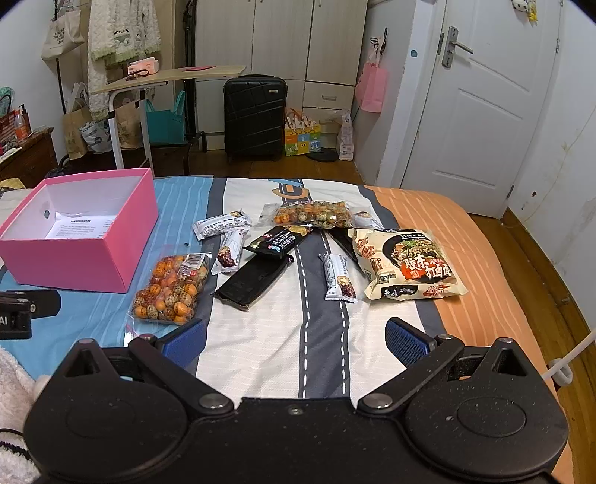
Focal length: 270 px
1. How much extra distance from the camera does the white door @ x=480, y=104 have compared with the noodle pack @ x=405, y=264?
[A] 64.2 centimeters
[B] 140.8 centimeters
A
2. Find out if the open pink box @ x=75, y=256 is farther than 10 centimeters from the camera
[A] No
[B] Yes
B
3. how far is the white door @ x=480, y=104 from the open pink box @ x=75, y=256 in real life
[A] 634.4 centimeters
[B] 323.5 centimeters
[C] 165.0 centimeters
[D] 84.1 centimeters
C
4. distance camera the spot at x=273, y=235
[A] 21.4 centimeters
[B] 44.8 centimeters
B
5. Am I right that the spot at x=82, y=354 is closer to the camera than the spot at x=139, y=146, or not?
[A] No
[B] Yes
B
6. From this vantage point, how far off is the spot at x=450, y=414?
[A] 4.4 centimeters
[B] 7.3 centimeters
A
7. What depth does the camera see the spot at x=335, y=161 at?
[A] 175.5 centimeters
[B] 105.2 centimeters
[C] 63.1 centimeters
A
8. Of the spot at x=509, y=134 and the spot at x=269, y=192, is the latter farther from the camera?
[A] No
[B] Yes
A
